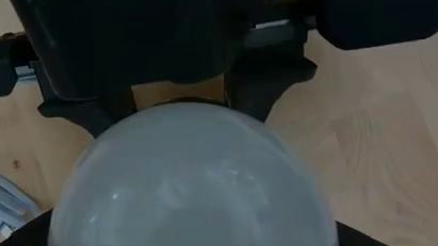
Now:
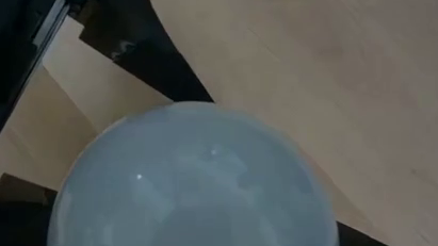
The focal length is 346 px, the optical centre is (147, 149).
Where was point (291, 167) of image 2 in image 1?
moved
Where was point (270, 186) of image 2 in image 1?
moved
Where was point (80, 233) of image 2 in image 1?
on the gripper
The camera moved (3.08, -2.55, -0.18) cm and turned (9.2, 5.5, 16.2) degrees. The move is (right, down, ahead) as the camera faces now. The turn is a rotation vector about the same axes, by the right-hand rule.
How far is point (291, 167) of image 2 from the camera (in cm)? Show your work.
Match in image 1: it moved, so can't triangulate
Estimated depth ~ 6.8 cm
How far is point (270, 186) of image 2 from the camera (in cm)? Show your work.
Match in image 1: it moved, so can't triangulate
Estimated depth ~ 6.4 cm
